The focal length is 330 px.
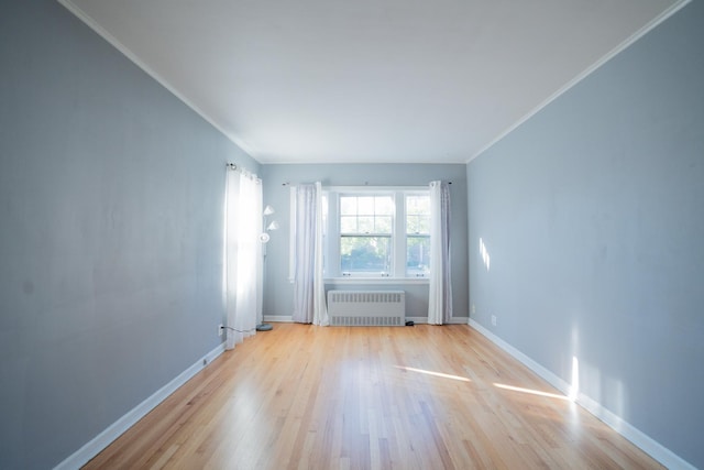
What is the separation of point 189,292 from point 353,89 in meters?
2.36

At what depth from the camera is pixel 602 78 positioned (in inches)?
93.5

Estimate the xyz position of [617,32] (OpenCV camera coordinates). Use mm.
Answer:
(1649, -1256, 2047)

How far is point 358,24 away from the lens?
196 centimetres

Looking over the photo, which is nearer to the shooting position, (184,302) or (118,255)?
(118,255)

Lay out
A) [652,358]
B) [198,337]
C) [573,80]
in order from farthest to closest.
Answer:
[198,337], [573,80], [652,358]

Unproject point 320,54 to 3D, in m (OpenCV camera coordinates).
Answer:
(-0.22, -1.24, 2.27)

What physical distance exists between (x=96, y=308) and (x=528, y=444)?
9.26 feet

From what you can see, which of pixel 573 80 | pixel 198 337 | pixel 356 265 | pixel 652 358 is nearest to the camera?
pixel 652 358

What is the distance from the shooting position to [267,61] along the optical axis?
2359mm

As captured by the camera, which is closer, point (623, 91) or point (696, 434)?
point (696, 434)

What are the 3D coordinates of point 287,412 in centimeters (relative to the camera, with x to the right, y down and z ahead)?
(-48, 133, 248)

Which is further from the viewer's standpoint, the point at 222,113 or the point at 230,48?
the point at 222,113

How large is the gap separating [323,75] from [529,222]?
8.12ft

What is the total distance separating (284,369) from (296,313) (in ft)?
6.11

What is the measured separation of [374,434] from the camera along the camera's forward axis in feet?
7.22

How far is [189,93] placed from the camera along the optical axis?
2.92 m

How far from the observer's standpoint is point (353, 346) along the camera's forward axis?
4070 millimetres

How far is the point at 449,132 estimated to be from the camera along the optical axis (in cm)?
389

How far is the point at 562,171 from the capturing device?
284 cm

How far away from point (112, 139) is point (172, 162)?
2.26 ft

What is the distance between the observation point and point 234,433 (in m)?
2.21

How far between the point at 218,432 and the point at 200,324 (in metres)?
1.33
